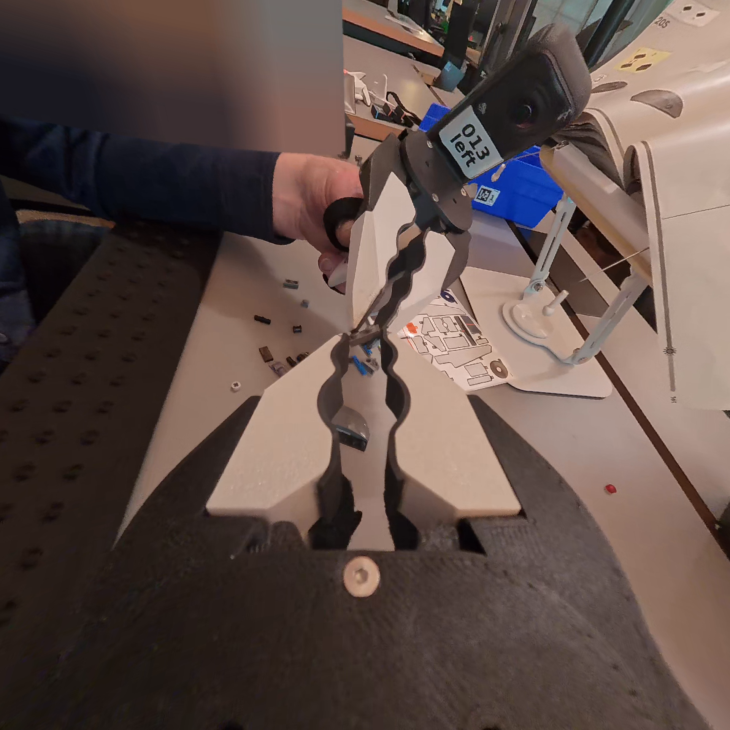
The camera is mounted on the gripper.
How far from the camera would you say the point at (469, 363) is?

35.0 cm.

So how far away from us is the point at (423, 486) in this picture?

6.8 cm.

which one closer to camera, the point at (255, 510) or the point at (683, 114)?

The point at (255, 510).

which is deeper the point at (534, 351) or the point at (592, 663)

The point at (534, 351).

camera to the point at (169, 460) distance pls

21.6 cm.

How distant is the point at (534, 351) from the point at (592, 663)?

40.2 cm.

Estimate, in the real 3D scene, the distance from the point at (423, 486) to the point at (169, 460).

21.5 cm.

